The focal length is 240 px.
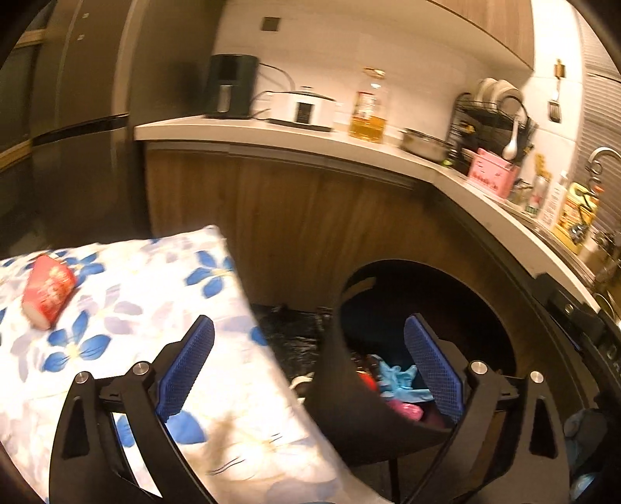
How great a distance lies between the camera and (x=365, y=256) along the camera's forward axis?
0.847 meters

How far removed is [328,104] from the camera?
2.614ft

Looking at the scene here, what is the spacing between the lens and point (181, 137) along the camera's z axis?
59.8 cm

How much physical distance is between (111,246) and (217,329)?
27.6 centimetres

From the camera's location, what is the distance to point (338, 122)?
1.068m

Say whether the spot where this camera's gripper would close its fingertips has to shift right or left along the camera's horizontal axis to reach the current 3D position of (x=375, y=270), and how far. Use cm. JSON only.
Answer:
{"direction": "right", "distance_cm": 8.1}

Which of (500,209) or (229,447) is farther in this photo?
(500,209)

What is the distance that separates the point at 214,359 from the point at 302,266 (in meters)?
0.666

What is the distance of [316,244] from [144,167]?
2.274 feet

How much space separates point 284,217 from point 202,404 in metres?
0.647

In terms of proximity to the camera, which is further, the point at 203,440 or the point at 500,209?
the point at 500,209

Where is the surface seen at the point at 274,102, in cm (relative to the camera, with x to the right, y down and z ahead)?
(-13.7, -59.7, 80.1)

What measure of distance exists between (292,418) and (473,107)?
1365 millimetres

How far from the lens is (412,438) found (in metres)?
0.131

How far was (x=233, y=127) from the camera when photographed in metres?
0.594

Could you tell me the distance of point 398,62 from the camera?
87.3 centimetres

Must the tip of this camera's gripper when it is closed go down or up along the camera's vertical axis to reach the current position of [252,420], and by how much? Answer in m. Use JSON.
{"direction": "down", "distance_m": 0.116}

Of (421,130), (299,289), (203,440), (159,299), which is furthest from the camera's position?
(421,130)

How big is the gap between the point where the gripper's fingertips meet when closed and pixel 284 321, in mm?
772

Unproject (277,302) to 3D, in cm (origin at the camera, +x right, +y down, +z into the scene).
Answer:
(-13.2, 20.7, 98.8)

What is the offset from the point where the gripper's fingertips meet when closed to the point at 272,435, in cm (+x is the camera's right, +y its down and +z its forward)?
(-3.3, 12.7, 3.6)

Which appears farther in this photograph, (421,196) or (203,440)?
(421,196)

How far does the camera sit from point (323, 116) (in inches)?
31.91

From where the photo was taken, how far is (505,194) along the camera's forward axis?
21.94 inches

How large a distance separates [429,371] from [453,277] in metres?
0.253

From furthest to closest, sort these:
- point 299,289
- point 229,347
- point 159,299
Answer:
point 299,289, point 159,299, point 229,347

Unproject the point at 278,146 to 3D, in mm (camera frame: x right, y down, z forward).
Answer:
(-87, -303, 629)
